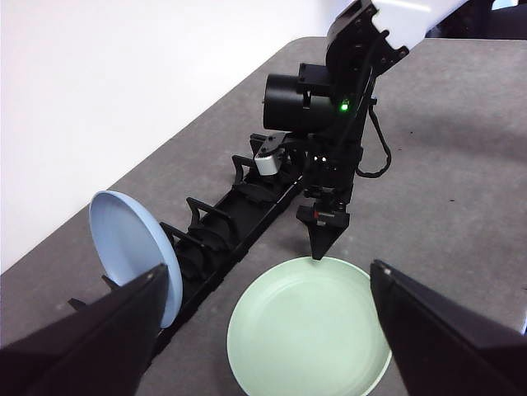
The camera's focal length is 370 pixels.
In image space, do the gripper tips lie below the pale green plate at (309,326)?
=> no
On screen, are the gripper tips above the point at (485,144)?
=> no
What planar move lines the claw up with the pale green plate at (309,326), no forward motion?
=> 4.9 centimeters to the right; 24.2 centimeters down
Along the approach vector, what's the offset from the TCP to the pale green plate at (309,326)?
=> approx. 26.8 centimeters
